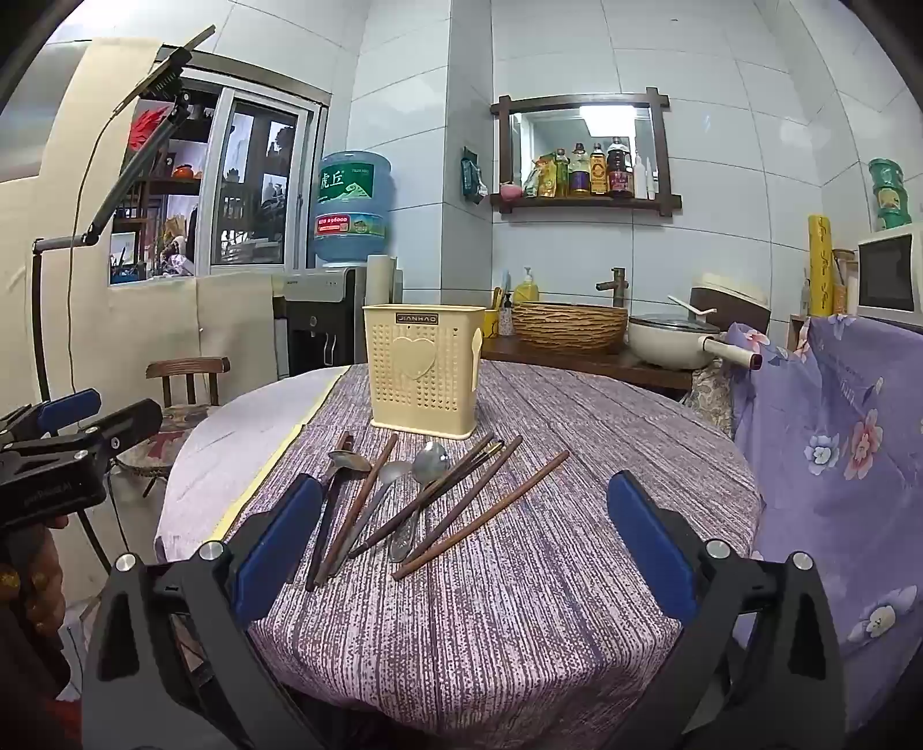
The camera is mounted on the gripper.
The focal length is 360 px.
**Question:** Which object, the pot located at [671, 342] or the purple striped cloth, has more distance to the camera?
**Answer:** The pot.

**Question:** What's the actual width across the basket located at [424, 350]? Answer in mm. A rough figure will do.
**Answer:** About 136 millimeters.

